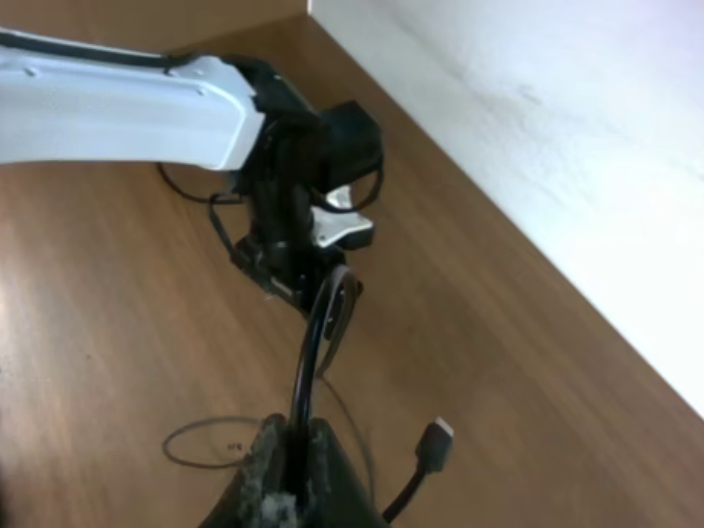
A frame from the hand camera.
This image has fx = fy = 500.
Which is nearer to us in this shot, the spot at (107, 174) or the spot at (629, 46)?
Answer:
The spot at (629, 46)
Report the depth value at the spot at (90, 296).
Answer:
About 59.6 cm
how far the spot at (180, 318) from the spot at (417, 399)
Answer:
About 30.3 cm
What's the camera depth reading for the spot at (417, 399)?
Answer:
About 59.3 cm
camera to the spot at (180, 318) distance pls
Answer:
About 60.0 cm
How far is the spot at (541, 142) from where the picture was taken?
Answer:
About 66.4 cm
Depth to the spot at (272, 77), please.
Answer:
About 35.6 cm
